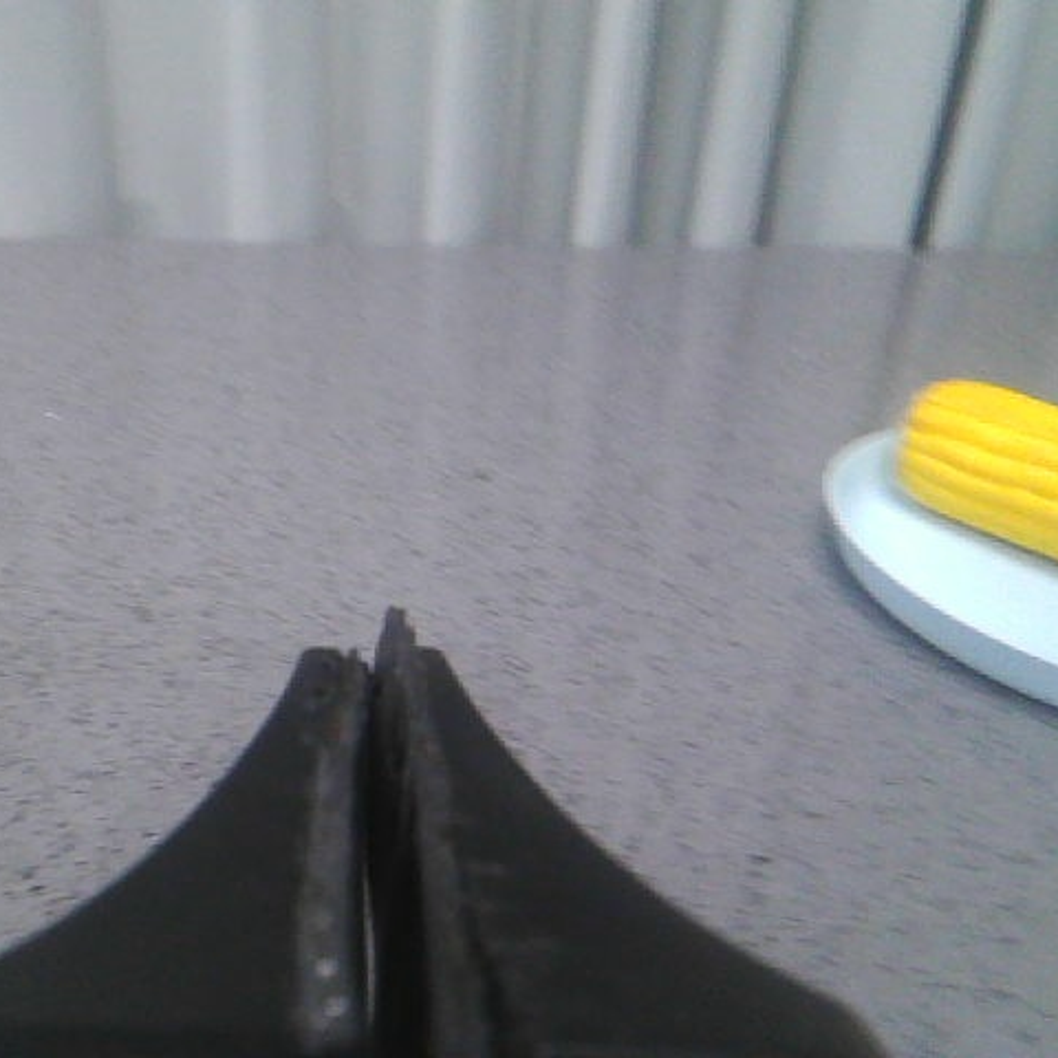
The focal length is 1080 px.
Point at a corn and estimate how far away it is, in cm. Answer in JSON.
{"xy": [988, 452], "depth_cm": 38.6}
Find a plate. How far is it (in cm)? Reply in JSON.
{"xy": [995, 605], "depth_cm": 36.1}
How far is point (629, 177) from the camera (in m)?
0.736
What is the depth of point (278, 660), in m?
0.328
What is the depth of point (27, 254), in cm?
68.8
